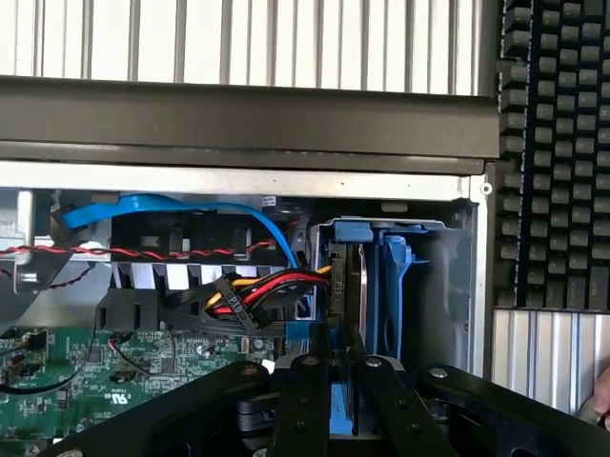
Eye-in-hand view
As the crow flies, the black keyboard seen at (x=557, y=151) to the disk seen at (x=345, y=286) is 24.5 centimeters.
Measured point to point, the surface at (x=491, y=315) and the surface at (x=247, y=250) are 13.1 centimeters apart.
Out of the disk seen at (x=345, y=286) and the surface at (x=575, y=173), the one further from the camera is the surface at (x=575, y=173).
Of the surface at (x=479, y=323) and the black keyboard seen at (x=557, y=151), the one nearer the lens is the surface at (x=479, y=323).
From the surface at (x=479, y=323) to the surface at (x=16, y=175) it is 20.5 centimeters.
Comparing the surface at (x=247, y=250) with the surface at (x=271, y=158), the object at greater depth is the surface at (x=247, y=250).
From the viewpoint of this photo, the surface at (x=491, y=315) is 16.6 centimeters away.
